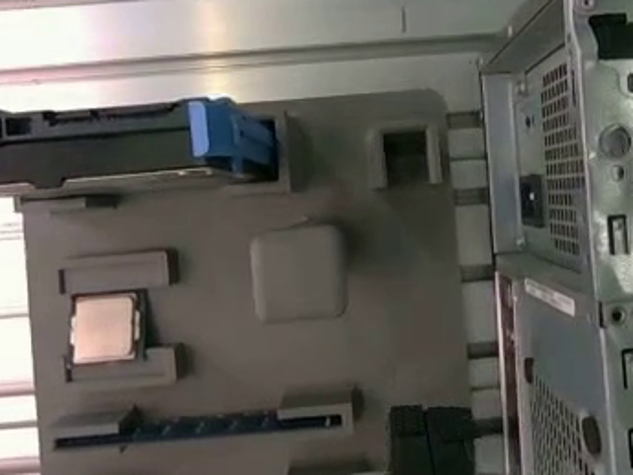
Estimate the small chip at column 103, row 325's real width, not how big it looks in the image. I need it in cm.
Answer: 3.4 centimetres
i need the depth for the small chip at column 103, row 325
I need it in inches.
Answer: 14.0 inches
